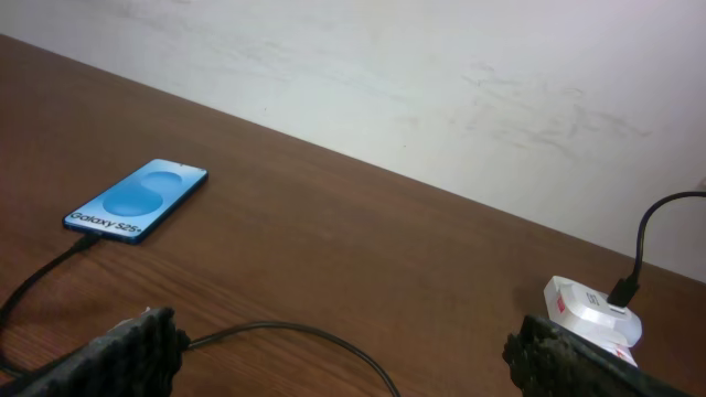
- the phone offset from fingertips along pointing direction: 9.7 inches
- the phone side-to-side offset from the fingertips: 9.1 inches left
